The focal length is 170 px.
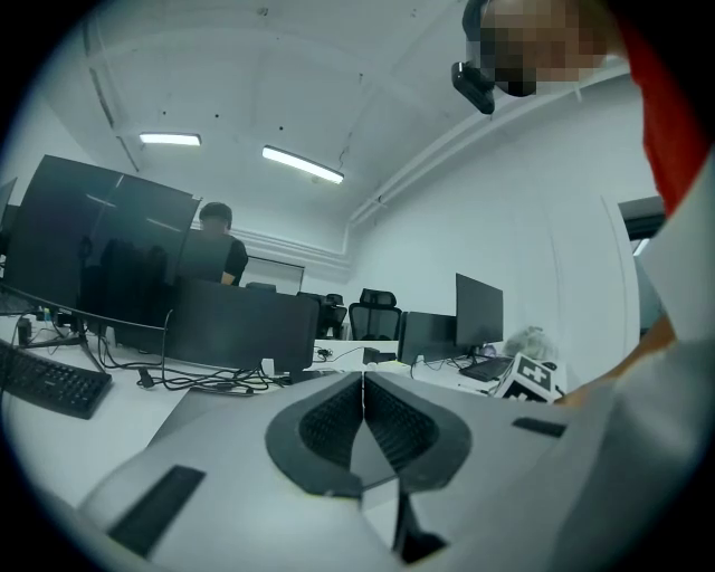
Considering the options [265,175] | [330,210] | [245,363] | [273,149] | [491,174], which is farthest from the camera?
[330,210]

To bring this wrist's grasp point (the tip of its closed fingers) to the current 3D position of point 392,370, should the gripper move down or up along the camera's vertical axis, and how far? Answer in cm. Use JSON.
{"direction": "down", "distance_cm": 25.5}

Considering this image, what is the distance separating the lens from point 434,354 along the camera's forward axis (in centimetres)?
77.5

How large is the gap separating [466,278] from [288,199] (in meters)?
3.76

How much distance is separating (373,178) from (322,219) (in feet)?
4.84

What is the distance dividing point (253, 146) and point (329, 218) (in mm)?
2097

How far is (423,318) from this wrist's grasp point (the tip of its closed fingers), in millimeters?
708

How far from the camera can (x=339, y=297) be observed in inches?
110.44

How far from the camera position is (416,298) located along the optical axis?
2.04 metres

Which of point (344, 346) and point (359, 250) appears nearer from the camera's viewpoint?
point (344, 346)

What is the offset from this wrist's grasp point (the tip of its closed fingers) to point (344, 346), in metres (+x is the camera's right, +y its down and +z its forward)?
(-0.092, 0.332, 0.907)

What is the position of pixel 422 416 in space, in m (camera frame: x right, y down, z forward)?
(0.030, 0.061, 0.065)

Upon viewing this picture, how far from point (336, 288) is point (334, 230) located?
1.34 metres

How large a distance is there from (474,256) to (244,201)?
4028 millimetres

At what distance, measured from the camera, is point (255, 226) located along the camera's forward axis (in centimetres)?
299.8

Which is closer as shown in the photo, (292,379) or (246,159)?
(292,379)

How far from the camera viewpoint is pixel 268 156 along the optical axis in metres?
1.79

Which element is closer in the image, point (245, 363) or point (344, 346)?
point (245, 363)

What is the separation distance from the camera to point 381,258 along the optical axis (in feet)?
9.29

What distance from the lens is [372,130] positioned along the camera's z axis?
1853 millimetres

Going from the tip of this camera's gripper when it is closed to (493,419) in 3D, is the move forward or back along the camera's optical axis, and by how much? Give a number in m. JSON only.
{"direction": "back", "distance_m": 0.054}

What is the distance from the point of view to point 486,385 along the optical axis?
0.48 metres

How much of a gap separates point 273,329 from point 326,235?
11.404 feet

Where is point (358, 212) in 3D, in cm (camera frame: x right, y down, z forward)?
(0.1, -135.2, 297.9)

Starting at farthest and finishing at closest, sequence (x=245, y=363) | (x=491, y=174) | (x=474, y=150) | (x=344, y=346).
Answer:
(x=474, y=150), (x=491, y=174), (x=344, y=346), (x=245, y=363)

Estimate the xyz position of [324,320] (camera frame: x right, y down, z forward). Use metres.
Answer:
(-0.537, 0.555, 2.644)

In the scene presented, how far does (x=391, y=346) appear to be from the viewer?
1.15 m
